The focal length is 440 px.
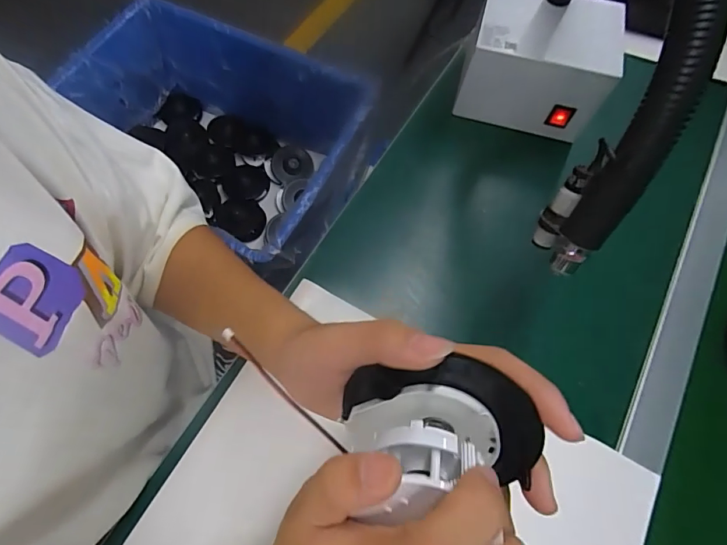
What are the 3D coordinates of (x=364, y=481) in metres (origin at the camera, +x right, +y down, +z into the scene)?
(-0.001, 0.082, 0.175)

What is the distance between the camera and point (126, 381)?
0.301m

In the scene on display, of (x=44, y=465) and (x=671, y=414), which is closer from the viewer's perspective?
(x=44, y=465)

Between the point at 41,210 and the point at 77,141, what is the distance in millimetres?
75

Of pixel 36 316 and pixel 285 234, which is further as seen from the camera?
pixel 285 234

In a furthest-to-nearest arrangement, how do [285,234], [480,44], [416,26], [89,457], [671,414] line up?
[416,26]
[285,234]
[480,44]
[671,414]
[89,457]

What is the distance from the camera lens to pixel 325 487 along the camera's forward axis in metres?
0.182

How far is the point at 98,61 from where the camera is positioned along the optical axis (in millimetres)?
938

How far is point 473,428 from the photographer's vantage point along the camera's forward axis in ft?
0.718

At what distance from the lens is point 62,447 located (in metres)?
0.238

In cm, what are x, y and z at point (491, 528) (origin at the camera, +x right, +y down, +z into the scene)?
(4.1, 8.4, 15.0)

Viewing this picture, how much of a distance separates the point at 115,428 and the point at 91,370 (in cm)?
5.8

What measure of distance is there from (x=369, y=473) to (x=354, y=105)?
31.56 inches

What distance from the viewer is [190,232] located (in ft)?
1.221

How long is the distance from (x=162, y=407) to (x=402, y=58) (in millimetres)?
1682

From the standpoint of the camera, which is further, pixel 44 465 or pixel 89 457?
pixel 89 457

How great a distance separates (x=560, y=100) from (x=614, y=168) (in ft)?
0.894

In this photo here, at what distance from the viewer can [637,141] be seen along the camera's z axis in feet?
0.972

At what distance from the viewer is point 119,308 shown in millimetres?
286

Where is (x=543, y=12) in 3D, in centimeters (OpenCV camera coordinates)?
(20.5, -30.2, 53.9)

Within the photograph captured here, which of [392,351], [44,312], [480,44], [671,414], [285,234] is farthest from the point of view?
[285,234]

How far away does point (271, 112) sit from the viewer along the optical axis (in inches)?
38.14

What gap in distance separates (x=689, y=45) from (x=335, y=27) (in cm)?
177.1
